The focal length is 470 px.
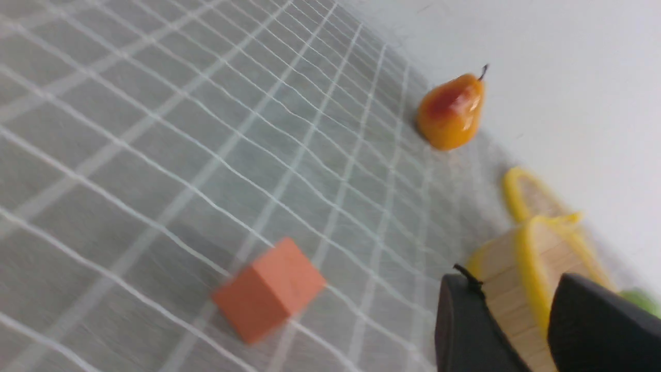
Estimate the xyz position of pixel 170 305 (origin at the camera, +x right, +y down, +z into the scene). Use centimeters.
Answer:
(-7.6, 5.2, 21.6)

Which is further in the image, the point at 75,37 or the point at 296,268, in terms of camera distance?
the point at 75,37

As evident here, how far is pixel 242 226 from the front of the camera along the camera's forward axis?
0.931 ft

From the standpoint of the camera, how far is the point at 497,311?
1.318 feet

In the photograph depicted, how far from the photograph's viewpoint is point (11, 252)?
0.18 metres

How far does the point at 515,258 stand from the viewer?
0.42 meters

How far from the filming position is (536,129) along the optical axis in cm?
75.3

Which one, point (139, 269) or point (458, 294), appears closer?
point (458, 294)

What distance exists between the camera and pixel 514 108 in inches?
29.13

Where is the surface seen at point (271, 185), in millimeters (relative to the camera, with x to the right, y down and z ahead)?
(-44, -4, 332)

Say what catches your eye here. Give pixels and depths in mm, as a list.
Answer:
- steamer (508, 294): 401 mm

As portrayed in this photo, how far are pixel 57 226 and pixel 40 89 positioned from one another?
0.291ft

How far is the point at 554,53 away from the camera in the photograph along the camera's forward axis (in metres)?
0.69

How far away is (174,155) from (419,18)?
0.51 metres

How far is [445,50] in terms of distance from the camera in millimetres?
705

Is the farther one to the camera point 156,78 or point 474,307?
point 156,78

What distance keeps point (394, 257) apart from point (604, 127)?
1.731 feet

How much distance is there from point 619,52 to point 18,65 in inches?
28.67
